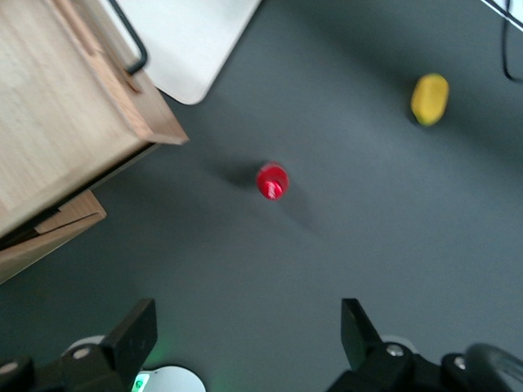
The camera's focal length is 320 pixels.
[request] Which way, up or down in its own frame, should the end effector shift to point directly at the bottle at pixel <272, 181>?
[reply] up
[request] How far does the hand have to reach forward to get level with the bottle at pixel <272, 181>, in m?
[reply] 0.307 metres
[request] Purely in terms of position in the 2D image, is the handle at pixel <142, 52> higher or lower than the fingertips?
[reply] higher
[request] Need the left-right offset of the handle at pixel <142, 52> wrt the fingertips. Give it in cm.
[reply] left: 12.5 centimetres
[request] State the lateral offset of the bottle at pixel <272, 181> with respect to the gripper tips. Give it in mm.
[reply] right: 18 millimetres
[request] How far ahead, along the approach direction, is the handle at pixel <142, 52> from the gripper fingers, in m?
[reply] 0.210 metres
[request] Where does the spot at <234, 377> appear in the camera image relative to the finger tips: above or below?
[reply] below
